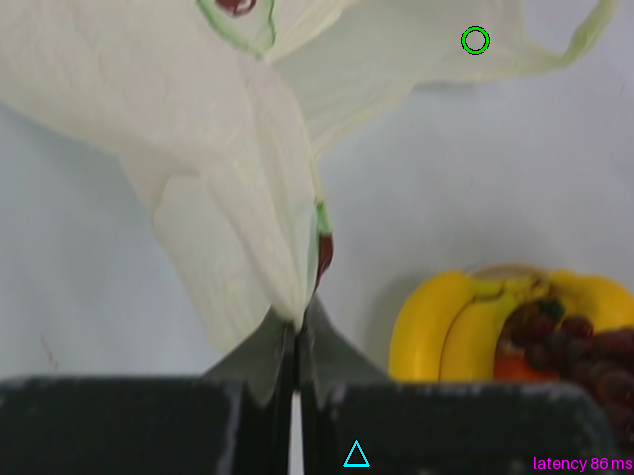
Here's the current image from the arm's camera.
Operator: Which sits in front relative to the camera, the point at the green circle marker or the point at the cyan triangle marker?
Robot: the point at the cyan triangle marker
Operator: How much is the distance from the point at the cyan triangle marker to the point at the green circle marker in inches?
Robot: 17.7 inches
